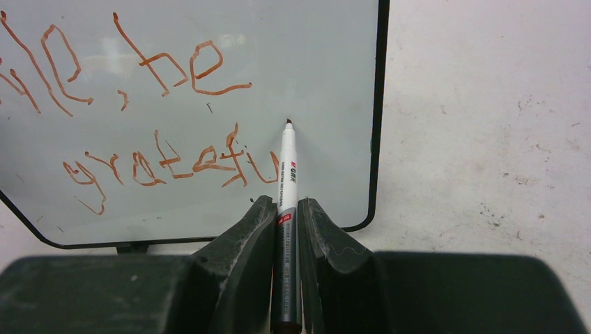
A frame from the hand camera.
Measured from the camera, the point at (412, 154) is 31 cm away.
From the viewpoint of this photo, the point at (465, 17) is 39 cm away.
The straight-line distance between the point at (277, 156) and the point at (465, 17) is 34 cm.
